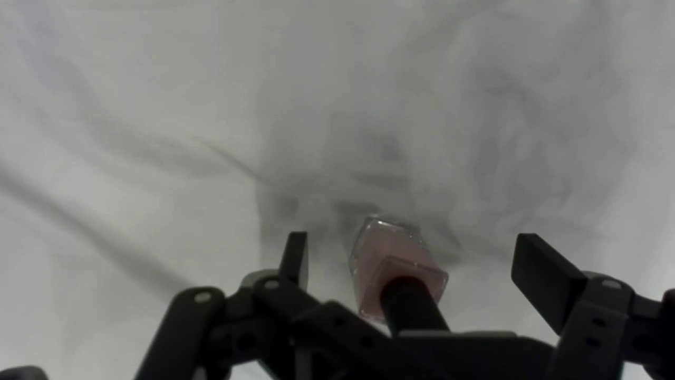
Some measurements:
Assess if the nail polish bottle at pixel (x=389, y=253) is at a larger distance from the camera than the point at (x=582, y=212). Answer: nope
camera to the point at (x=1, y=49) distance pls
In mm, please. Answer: 152
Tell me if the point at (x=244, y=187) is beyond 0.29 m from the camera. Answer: nope
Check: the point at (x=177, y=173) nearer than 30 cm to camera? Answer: yep
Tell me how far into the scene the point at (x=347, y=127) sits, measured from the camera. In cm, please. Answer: 16.7
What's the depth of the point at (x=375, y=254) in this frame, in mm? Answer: 151
